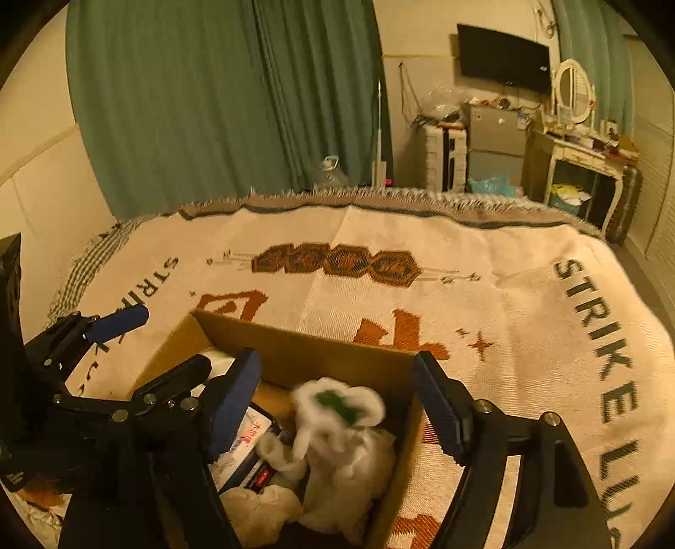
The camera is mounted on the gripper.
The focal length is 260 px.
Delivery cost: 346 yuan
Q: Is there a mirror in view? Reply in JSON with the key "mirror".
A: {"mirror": true}
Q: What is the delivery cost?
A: The delivery cost is 346 yuan.
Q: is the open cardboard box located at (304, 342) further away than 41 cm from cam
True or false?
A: false
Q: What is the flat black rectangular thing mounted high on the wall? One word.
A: Screen
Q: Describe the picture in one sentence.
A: Black gripper fingers hover around an open cardboard box of assorted items on a patterned bedspread, with green curtains, a wall-mounted screen and a vanity table in the background.
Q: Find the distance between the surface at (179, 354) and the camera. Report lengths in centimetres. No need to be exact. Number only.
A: 21
